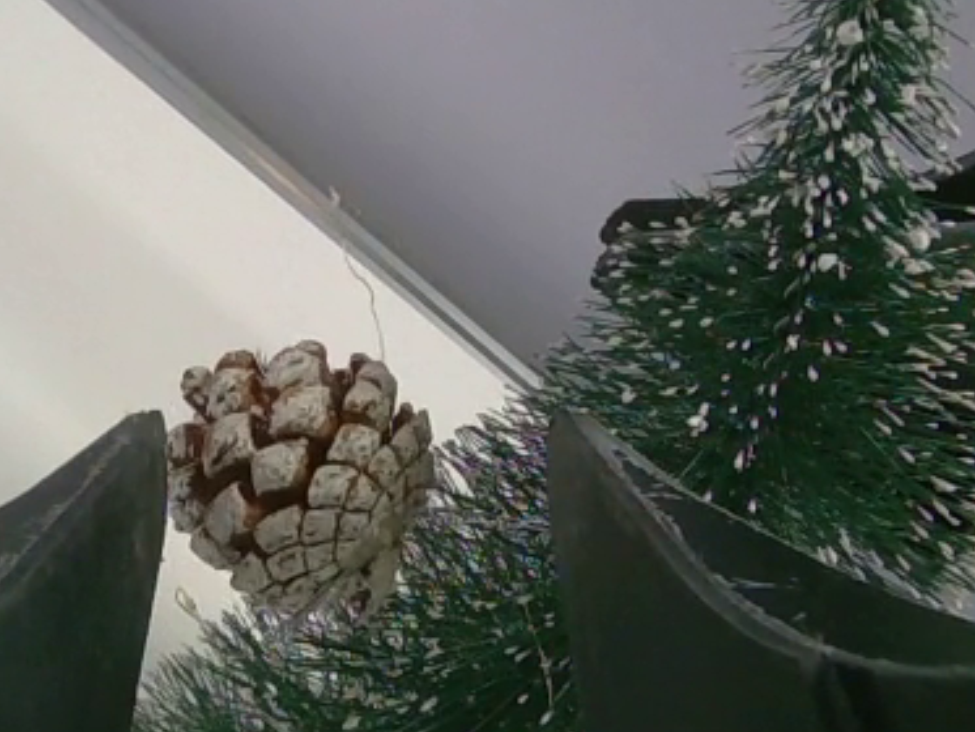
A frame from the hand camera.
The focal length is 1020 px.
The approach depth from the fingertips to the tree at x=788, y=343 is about 2.4 cm.
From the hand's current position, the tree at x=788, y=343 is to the right.
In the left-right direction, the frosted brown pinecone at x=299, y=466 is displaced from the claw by 0.9 cm left.
